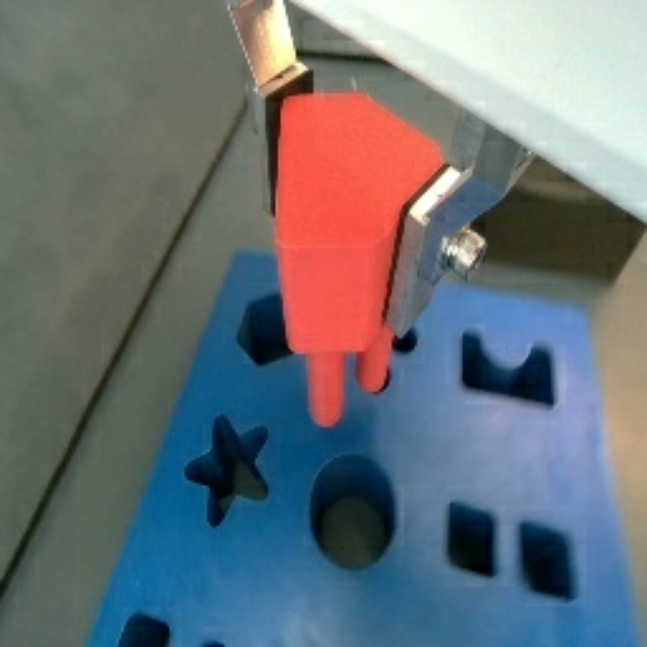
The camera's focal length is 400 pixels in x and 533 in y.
How much distance separates the camera from the spot at pixel <400, 605>?
Answer:
176 mm
Which has the larger distance to the camera, the spot at pixel <504, 552> or the spot at pixel <261, 51>?
Answer:
the spot at pixel <504, 552>
How much distance separates the camera from the spot at pixel <92, 408>?
Answer:
290 mm
What depth does the camera see the spot at pixel <56, 205> at?
Answer:
259 mm
Pick the nearer of the spot at pixel <620, 304> and the spot at pixel <31, 137>.
Answer:
the spot at pixel <31, 137>
How far are the spot at pixel <620, 304> and the spot at pixel <31, 137> from each other?
Answer:
418 mm
